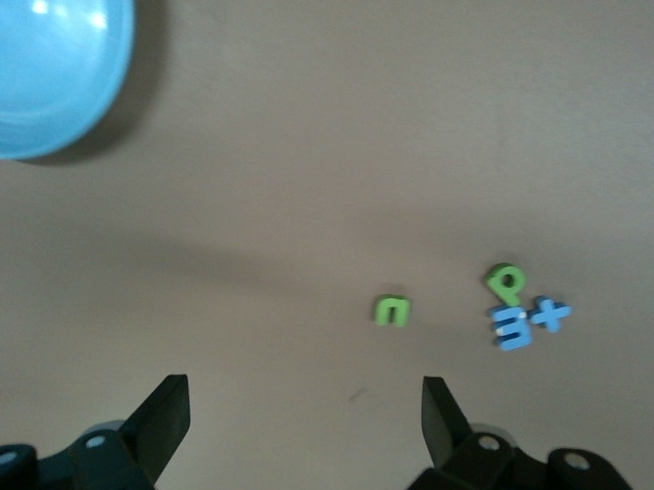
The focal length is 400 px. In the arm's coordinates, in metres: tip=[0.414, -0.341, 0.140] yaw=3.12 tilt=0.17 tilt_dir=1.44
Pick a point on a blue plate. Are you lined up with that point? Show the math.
Blue plate: pixel (64, 48)
Spot straight below the gripper: (320, 278)
Gap right in the picture ≈ -0.165 m
Gap up in the picture ≈ 0.169 m
Picture right, in the arm's axes = (cos(yaw), sin(yaw)) = (cos(3.12), sin(3.12)) = (-1.000, 0.022)
Picture up, in the arm's axes = (-sin(yaw), cos(yaw)) = (-0.022, -1.000)
Move = gap right × picture right + gap up × picture up = -0.165 × (-1.000, 0.022) + 0.169 × (-0.022, -1.000) = (0.161, -0.173) m
Goal = tip + move = (0.414, -0.341) + (0.161, -0.173) = (0.575, -0.514) m
Length of the move = √(0.161² + (-0.173)²) = 0.236 m
Lined up (within 0.02 m)? 0.236 ≥ 0.02, so no
